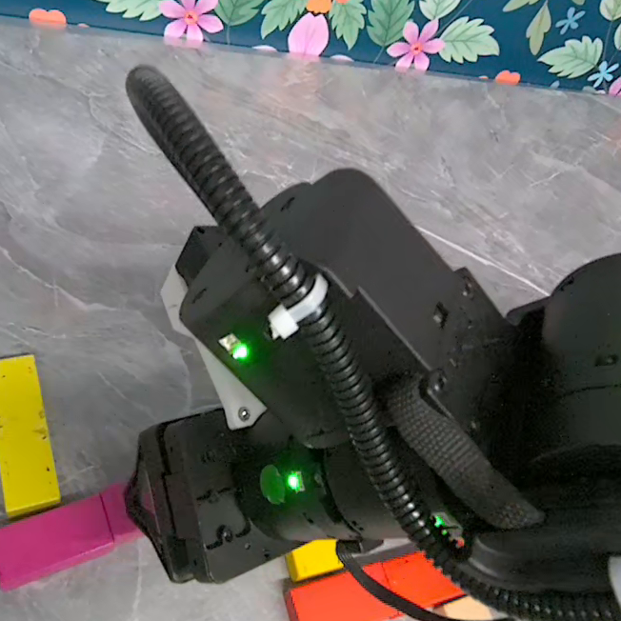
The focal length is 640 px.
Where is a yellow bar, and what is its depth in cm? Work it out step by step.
Location: (13, 391)
Endpoints: (9, 358), (34, 512)
Size in the image = √((34 - 9)² + (512 - 358)²) = 156 px
True size ≈ 8.9 cm
Distance from the camera = focal length × true size / size in the image = 640 × 8.9 / 156 = 36.5 cm
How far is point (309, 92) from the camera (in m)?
0.612
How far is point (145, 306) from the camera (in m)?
0.445
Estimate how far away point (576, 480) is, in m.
0.148
